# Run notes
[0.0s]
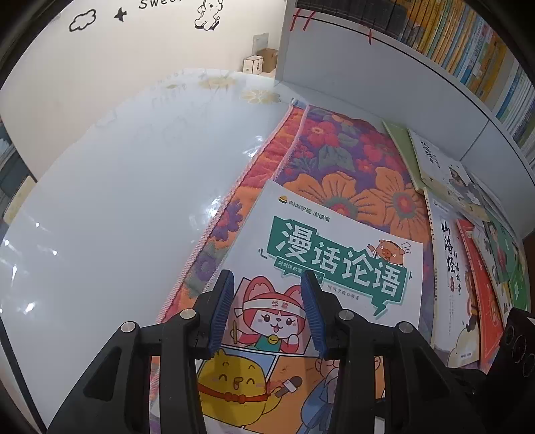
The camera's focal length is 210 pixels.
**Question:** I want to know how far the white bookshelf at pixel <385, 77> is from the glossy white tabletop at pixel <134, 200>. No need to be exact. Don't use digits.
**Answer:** Forty-eight centimetres.

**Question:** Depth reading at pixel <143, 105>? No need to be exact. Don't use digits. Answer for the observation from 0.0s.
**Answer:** Thirty centimetres.

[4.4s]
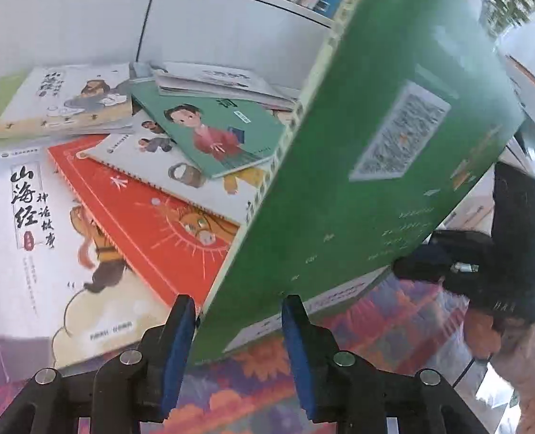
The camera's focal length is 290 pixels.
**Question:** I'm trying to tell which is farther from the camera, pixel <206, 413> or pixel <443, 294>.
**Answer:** Pixel <443, 294>.

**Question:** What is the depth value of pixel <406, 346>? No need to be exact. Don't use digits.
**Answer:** Twenty-seven centimetres.

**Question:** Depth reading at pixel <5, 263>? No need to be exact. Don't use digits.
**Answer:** Fifteen centimetres.

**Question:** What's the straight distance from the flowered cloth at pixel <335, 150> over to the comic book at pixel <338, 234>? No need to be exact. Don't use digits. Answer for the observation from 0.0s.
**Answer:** Twelve centimetres.

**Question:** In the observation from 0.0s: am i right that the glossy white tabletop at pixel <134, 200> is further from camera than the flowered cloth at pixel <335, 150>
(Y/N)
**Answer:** N.

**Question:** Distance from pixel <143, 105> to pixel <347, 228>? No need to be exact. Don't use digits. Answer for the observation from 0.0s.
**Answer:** Forty centimetres.

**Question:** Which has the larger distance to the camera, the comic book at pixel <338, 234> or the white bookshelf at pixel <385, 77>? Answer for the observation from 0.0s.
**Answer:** The white bookshelf.

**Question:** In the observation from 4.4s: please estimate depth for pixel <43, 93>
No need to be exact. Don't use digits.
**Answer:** Twenty-seven centimetres.

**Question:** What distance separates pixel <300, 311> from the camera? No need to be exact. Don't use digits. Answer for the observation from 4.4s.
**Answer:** Eleven centimetres.

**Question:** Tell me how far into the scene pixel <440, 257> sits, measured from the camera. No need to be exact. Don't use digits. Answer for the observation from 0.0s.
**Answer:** Seventeen centimetres.

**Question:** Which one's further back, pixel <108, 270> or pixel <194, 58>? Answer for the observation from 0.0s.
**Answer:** Pixel <194, 58>.

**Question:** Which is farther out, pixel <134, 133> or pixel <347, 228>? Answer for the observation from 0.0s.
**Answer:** Pixel <134, 133>.

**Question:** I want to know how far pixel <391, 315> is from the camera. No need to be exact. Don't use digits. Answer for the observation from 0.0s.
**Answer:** Fourteen centimetres.

